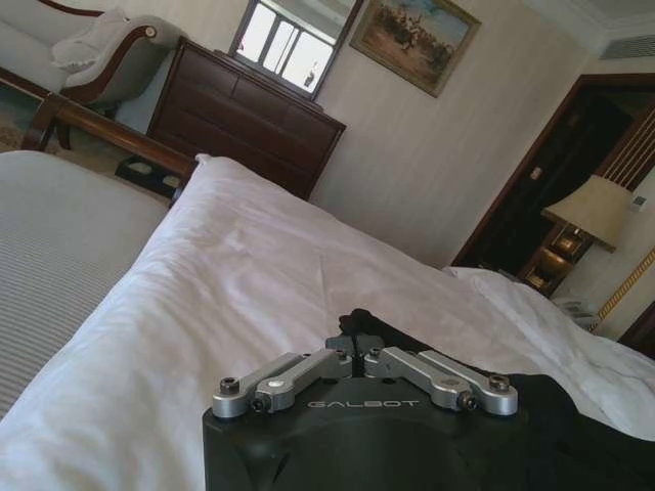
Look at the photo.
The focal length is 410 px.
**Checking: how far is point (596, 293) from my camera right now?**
2.31 m.

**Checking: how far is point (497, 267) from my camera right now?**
3.55 m.

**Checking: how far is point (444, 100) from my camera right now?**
3.22 m.

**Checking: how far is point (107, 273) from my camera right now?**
0.81 m.

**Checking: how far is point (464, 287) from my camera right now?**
1.53 m.

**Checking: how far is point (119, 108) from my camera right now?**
2.88 m.

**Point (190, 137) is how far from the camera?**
2.65 m.

